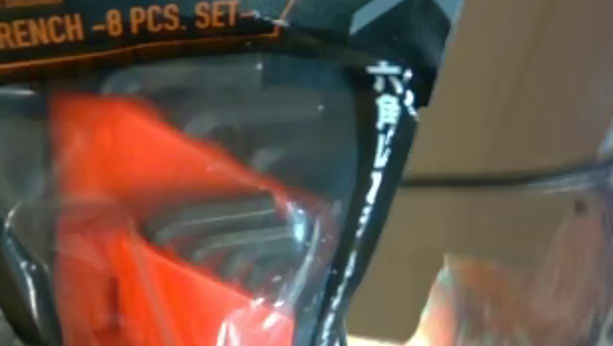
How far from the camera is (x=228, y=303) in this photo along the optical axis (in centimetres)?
9.5

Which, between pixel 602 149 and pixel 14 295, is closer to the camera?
pixel 14 295

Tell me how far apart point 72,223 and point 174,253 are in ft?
0.053

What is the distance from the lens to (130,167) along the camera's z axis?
9.5 centimetres

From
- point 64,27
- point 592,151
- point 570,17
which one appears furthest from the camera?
point 592,151

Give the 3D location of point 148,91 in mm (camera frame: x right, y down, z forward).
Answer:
(-23, -12, 95)

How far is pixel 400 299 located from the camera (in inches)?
37.05

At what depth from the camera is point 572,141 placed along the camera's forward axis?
866mm

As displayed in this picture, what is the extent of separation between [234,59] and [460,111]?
77.8 cm

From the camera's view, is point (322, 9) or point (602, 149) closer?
point (322, 9)

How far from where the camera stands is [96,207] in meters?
0.094

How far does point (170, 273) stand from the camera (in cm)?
9.3

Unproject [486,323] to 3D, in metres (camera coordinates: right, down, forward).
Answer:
(0.703, 0.600, 2.633)

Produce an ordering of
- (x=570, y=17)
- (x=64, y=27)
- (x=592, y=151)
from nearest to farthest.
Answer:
(x=64, y=27) → (x=570, y=17) → (x=592, y=151)

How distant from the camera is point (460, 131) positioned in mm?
855

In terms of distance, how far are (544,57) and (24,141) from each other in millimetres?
813

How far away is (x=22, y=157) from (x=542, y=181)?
2.814 feet

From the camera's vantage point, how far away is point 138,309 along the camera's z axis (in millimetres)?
93

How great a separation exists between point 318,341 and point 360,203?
2.2 centimetres

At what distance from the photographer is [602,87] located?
0.843 metres

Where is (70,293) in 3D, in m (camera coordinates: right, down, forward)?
(-0.036, 0.018, 0.094)

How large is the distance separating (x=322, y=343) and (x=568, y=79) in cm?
81.3

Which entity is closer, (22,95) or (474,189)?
(22,95)
